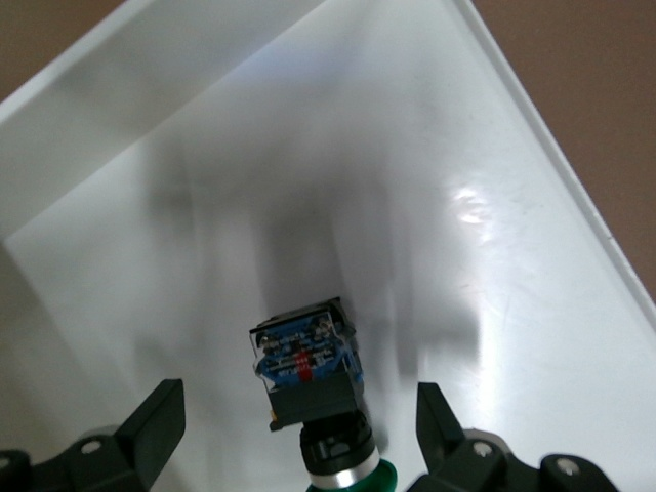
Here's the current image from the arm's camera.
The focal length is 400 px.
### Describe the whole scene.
A glossy white tray with raised edges fills most of the view, with a plain brown surface visible beyond it. Near the bottom, between two black gripper fingers, is a device with blue and red parts inside a clear housing, a silver ring and a green part at its lower end. Soft shadows and bright reflections fall across the tray.

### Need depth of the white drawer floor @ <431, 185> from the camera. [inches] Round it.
6

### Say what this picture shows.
A small device with a clear-sided housing and a black and green base sits in a shiny white tray, between two black gripper fingers.

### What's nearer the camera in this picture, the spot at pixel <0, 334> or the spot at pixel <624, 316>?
spot at pixel <624, 316>

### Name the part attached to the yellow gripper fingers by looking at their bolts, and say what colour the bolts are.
The fingers are black, not yellow; the bolts are silver-grey.

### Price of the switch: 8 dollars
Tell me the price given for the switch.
8 dollars

